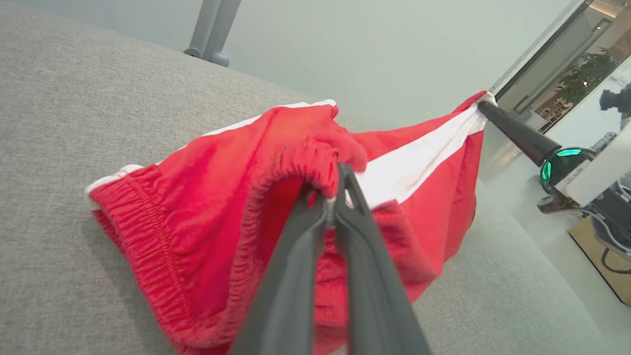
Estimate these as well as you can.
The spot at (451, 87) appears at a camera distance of 985 mm.
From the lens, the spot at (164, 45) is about 581 mm away.
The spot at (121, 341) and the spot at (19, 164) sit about 109 mm from each other.
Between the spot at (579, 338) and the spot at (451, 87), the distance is 840 mm.
